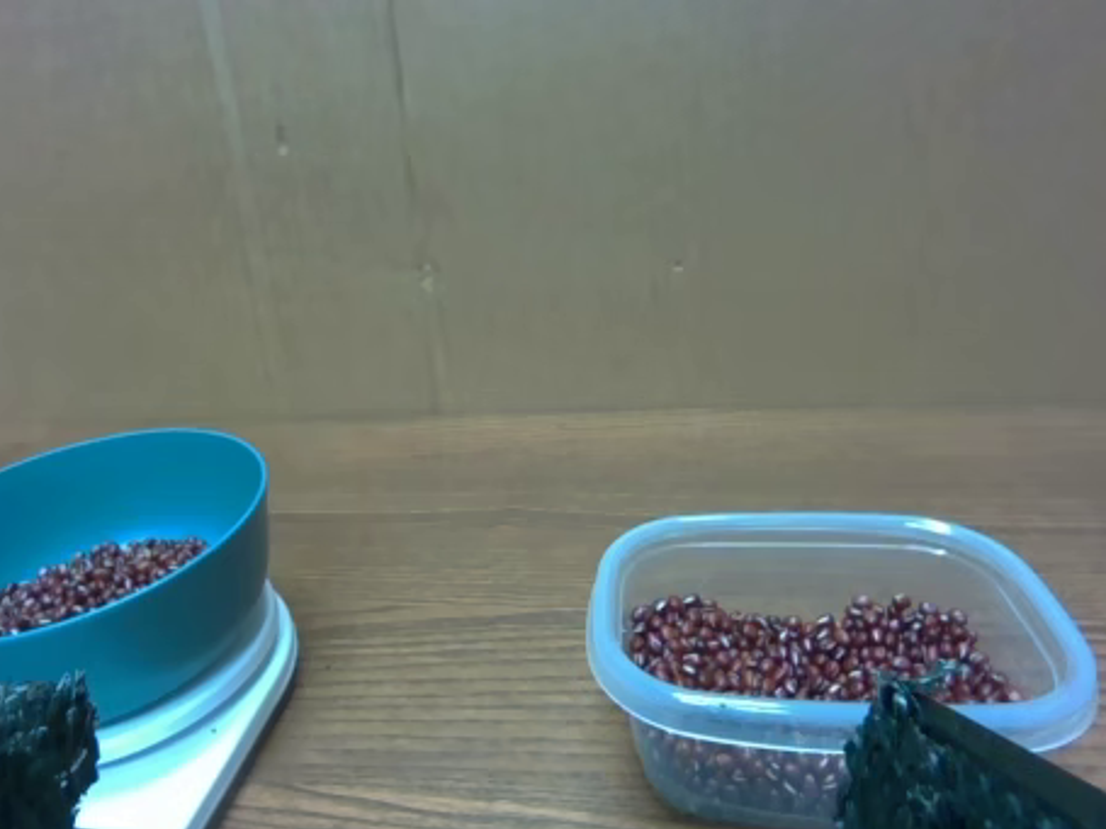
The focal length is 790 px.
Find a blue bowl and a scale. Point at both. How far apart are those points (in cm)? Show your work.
Blue bowl: pixel (173, 482), depth ~ 41.1 cm
Scale: pixel (178, 749), depth ~ 31.4 cm
Difference in the image plane ~ 10.8 cm
Depth difference = 41.1 - 31.4 = 9.7 cm
Total distance = sqrt(difference in the image plane**2 + depth difference**2) = sqrt(10.8**2 + 9.7**2) = 14.5 cm
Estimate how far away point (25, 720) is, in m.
0.080
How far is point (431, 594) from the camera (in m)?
0.431
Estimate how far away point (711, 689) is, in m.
0.301
